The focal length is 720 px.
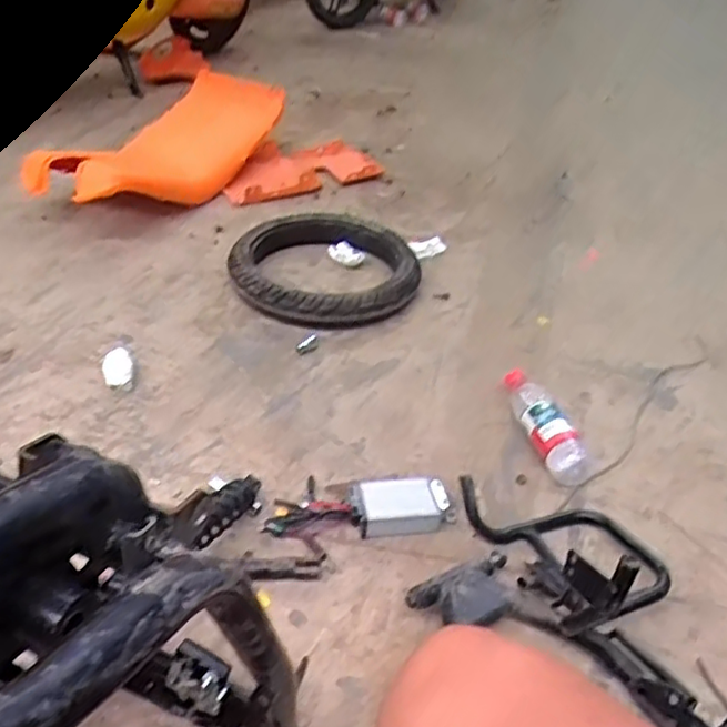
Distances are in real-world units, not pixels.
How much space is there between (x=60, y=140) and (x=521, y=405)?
1.468m

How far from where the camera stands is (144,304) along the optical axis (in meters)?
1.287

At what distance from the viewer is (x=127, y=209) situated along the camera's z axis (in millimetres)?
1442

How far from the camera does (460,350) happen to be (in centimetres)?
122.2

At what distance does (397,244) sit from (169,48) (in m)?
1.213

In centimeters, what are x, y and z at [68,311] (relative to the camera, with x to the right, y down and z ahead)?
(-51.6, -9.1, 124.8)

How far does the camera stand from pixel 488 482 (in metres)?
1.032

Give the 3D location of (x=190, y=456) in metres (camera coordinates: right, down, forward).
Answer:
(-0.247, 0.133, 1.021)

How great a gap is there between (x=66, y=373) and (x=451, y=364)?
61.6 centimetres

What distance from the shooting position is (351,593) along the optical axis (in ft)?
2.880

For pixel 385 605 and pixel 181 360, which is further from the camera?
pixel 181 360

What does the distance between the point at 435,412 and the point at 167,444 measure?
16.11 inches

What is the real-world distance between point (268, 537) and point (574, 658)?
395 millimetres

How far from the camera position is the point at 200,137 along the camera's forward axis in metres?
1.641

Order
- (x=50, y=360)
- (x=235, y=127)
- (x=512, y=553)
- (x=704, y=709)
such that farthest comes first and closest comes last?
(x=235, y=127), (x=50, y=360), (x=512, y=553), (x=704, y=709)

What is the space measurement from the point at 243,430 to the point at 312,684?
0.403 metres

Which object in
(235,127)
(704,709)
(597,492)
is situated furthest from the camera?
(235,127)

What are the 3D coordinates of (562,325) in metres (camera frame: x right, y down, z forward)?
(0.342, -0.065, 1.248)

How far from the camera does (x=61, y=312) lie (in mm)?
1244

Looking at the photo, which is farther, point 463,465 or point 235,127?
point 235,127

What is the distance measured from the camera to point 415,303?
130.8 cm

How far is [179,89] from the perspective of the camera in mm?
2053

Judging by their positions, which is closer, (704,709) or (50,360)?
(704,709)
